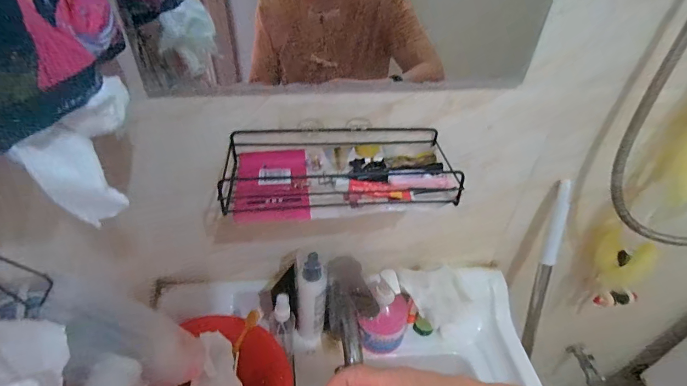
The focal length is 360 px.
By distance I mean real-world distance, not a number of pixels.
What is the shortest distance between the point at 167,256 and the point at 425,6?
0.784 m

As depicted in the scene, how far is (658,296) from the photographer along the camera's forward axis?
3.212ft

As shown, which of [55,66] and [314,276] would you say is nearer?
[55,66]

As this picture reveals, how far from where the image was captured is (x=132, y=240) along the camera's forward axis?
1.639ft

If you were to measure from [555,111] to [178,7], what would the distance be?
1.651 ft

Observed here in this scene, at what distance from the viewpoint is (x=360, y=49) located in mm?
840

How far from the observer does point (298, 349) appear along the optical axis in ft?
1.992

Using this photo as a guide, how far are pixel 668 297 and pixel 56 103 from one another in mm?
1328

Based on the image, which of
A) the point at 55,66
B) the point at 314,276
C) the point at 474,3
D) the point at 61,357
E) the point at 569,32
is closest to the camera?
the point at 55,66

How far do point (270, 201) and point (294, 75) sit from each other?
56.0 centimetres

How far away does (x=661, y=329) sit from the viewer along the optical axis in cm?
98.5

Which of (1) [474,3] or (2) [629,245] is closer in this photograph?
(2) [629,245]

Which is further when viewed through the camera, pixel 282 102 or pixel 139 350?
pixel 282 102

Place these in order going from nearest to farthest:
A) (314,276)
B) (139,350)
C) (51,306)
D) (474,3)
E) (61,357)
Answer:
(61,357) → (51,306) → (139,350) → (314,276) → (474,3)

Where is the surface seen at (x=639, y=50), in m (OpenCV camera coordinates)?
(0.356, -0.172, 0.436)

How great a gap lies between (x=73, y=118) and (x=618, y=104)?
23.56 inches

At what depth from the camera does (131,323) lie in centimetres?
35.8

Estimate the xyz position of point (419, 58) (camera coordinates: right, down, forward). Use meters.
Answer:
(0.172, -0.304, 0.822)

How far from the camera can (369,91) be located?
17.24 inches

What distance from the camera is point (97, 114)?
0.272 metres

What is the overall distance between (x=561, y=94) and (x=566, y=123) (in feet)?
0.153

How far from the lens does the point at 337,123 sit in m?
0.454

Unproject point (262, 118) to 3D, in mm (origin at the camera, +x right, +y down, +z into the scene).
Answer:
(-98, -90, 438)
